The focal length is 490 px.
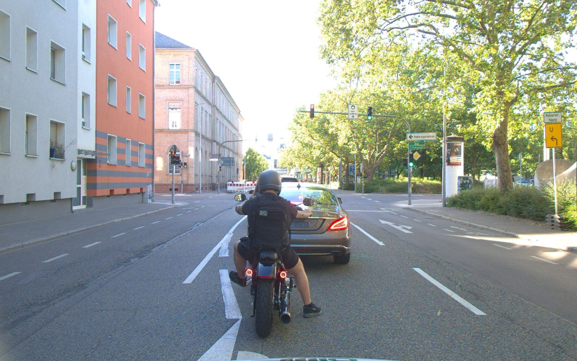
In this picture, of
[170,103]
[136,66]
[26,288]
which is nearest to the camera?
[26,288]

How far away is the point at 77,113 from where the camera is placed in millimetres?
19676

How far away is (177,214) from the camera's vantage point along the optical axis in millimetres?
21947

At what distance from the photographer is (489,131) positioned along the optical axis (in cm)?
2377

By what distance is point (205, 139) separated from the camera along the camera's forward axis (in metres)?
55.1

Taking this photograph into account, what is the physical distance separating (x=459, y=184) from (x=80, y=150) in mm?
19572

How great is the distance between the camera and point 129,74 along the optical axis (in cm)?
2640

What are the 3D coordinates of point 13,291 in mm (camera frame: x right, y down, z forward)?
(-3985, 1539, 6900)

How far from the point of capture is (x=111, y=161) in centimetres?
2443

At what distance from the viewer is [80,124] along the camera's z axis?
2021 cm

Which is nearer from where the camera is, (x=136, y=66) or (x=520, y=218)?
(x=520, y=218)

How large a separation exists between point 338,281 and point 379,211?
675 inches

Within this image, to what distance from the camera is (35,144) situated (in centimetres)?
1655

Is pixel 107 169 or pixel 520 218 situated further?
pixel 107 169

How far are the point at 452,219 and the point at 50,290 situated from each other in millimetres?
16561

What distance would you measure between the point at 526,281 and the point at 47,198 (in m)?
15.6

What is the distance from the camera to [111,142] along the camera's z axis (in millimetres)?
24435

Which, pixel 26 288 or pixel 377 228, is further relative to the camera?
pixel 377 228

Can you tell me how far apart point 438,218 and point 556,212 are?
5.59 metres

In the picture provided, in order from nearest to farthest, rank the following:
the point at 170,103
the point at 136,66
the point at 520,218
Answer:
1. the point at 520,218
2. the point at 136,66
3. the point at 170,103

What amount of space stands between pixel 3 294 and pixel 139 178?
22270 mm

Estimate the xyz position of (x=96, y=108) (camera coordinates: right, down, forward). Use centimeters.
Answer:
(-885, -295, 2185)

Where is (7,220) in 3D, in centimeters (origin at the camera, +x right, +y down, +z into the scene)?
(-887, 126, 1508)
